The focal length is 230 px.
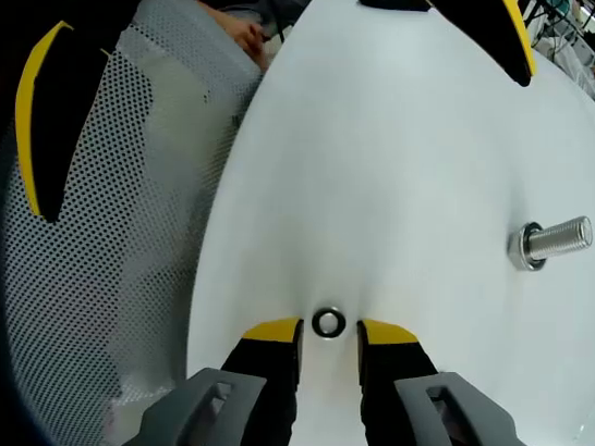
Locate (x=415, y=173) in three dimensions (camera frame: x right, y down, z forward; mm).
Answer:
(78, -33, 137)

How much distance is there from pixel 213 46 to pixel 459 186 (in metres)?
0.21

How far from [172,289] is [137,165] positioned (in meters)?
0.09

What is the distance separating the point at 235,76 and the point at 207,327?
0.19m

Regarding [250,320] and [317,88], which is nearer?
[250,320]

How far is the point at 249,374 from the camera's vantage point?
68mm

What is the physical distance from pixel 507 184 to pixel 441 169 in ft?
0.21

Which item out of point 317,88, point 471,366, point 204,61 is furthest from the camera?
point 317,88

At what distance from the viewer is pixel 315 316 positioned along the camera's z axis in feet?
0.41

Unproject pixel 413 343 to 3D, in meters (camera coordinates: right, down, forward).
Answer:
(0.043, 0.046, 0.071)

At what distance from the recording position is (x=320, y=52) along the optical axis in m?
0.18

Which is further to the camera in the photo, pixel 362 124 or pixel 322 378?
pixel 362 124

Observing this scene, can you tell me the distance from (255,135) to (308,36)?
14.5 cm

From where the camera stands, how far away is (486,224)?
120mm

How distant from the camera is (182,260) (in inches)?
6.02

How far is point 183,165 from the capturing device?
14.7 centimetres

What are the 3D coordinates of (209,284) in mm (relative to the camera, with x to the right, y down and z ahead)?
(-58, 40, 139)

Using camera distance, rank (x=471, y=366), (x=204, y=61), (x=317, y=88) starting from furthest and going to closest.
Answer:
(x=317, y=88) > (x=204, y=61) > (x=471, y=366)

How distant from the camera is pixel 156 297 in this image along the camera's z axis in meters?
0.14

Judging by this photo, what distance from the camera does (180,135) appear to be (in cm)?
14.0

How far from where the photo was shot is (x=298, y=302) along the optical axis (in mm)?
129

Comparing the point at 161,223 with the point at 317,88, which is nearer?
the point at 161,223

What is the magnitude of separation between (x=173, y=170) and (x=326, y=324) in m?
0.14
